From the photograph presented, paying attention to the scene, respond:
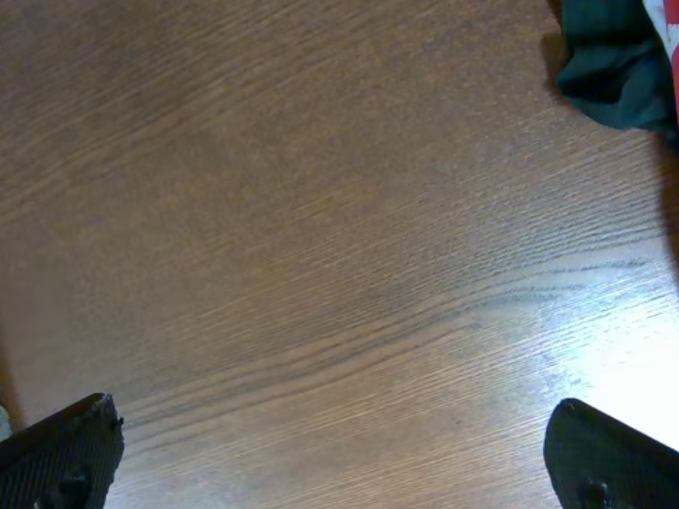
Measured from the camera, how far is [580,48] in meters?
0.23

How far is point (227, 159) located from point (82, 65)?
9.6cm

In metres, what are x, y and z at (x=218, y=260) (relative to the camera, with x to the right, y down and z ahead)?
(-0.072, 0.004, 0.272)

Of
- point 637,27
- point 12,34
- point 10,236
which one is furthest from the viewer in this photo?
point 10,236

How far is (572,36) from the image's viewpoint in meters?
0.23

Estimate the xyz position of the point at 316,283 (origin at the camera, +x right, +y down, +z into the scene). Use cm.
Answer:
(-1.4, 1.7, 27.1)

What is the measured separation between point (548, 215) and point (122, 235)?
24.7 centimetres

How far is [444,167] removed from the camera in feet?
0.83

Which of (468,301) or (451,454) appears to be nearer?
(468,301)

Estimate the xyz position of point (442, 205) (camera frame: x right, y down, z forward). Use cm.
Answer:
(5.7, -2.7, 25.7)

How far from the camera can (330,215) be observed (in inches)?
10.33

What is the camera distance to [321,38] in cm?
24.3

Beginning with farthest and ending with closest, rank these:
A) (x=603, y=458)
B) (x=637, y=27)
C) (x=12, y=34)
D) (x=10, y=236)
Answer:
(x=10, y=236) > (x=12, y=34) > (x=637, y=27) > (x=603, y=458)

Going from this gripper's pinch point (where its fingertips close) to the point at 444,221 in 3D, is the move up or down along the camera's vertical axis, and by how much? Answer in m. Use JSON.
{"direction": "up", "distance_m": 0.053}

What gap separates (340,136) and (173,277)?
13.1 cm

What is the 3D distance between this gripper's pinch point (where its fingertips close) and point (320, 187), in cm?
18.0

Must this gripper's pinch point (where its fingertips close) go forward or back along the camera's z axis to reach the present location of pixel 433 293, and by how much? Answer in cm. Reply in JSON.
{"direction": "forward", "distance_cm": 17.3}

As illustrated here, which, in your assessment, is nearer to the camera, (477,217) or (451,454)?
(477,217)

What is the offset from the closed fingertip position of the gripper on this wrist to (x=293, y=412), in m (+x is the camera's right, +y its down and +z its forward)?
(-0.027, 0.065, 0.195)

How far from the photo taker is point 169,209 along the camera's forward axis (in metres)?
0.27

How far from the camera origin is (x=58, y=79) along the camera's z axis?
0.842 ft

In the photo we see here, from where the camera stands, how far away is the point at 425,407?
28.3cm

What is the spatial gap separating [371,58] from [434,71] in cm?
3.4

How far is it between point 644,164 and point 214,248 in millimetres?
242

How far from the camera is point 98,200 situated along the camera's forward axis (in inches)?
10.62

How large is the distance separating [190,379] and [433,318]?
0.16 m
